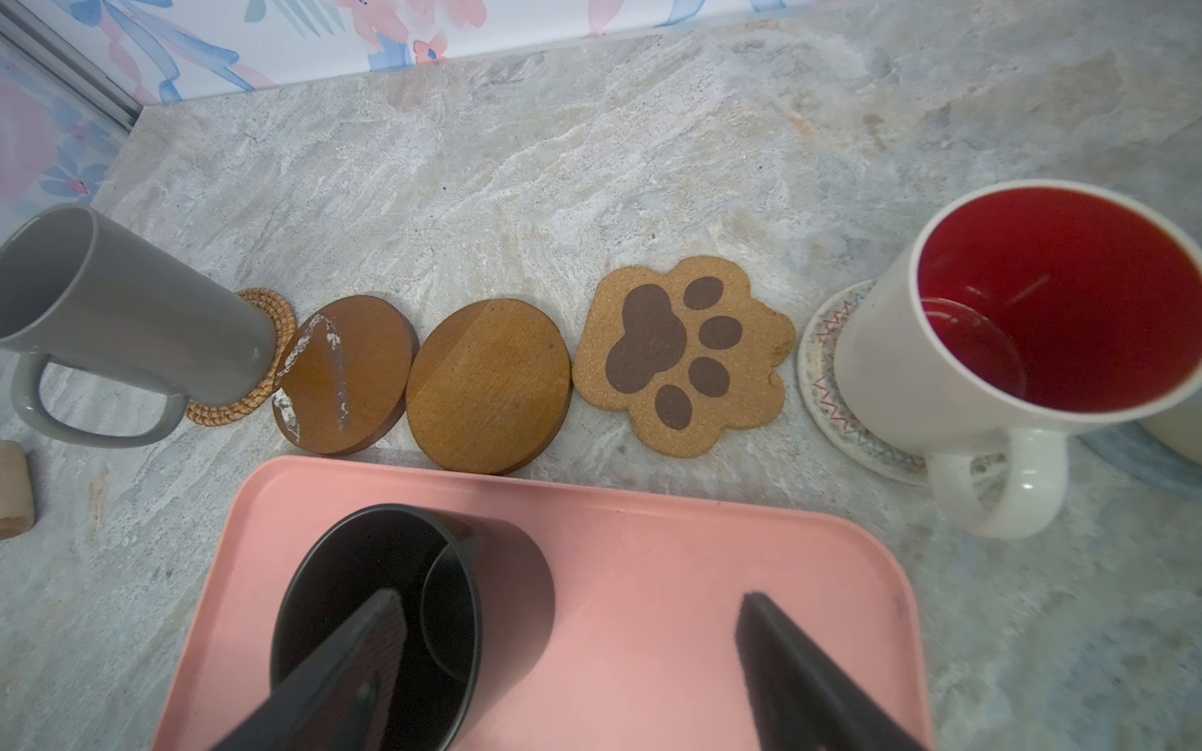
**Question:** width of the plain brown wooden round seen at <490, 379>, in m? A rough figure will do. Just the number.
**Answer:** 0.11

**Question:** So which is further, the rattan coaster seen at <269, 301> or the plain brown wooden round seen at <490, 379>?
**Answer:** rattan coaster

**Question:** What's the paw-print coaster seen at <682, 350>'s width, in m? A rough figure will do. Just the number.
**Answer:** 0.12

